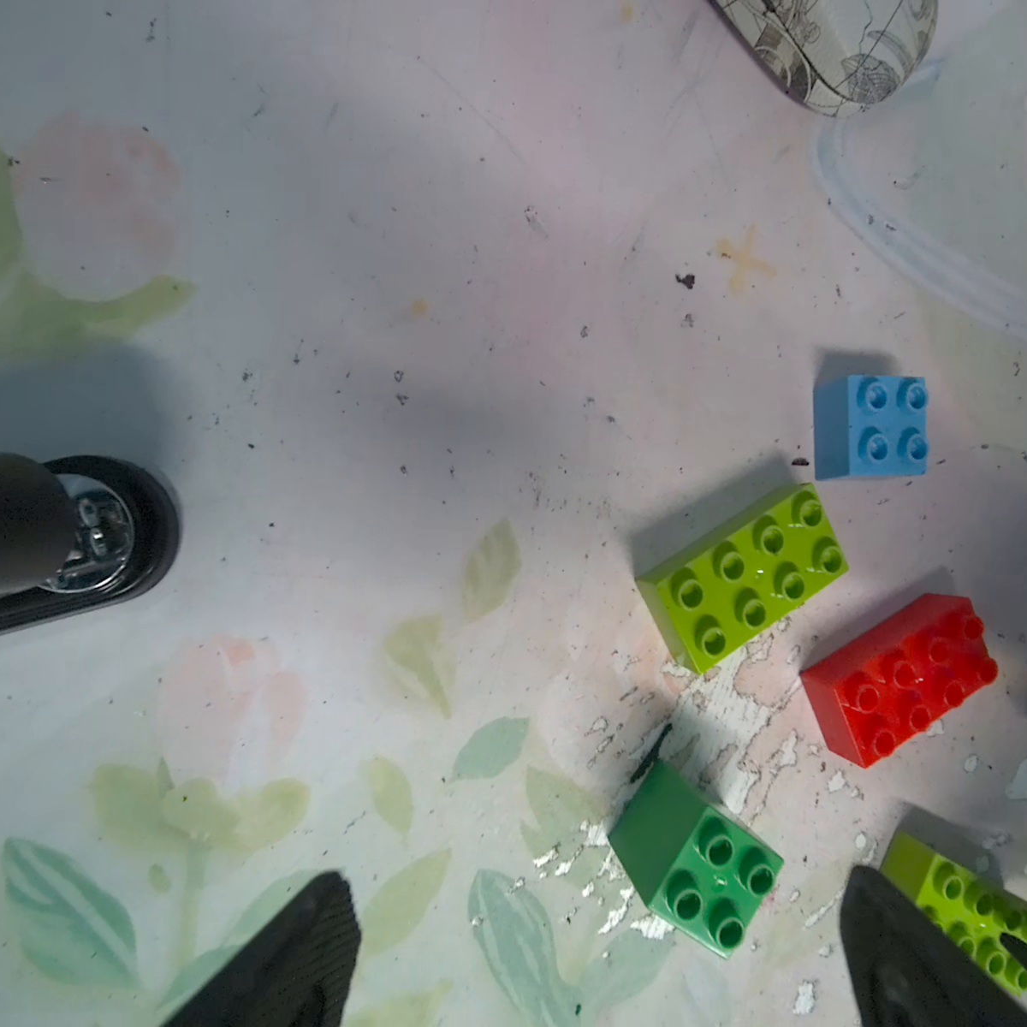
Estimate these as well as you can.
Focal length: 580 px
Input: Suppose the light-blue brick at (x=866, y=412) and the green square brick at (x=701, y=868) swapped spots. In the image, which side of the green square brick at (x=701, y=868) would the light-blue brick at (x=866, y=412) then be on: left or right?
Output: left
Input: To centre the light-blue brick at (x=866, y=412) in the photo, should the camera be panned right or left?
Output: right
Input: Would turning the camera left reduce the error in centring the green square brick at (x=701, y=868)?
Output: no
